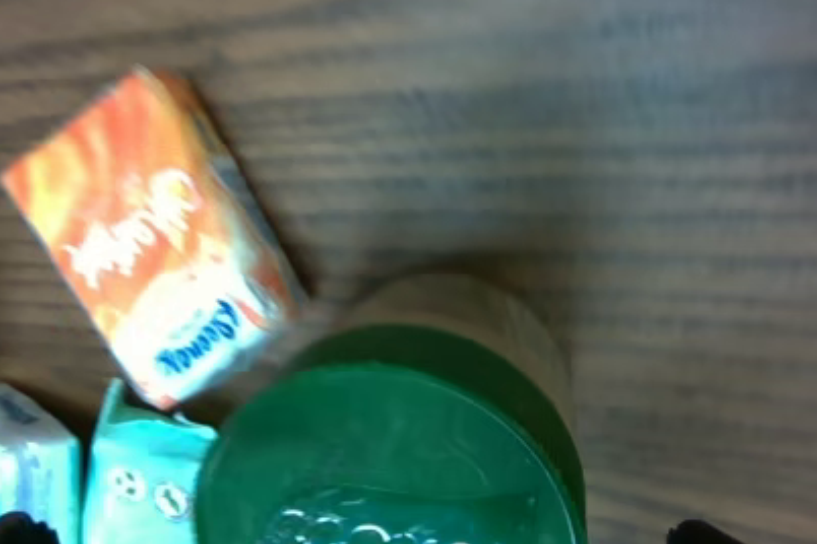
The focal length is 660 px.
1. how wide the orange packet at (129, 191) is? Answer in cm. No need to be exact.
5
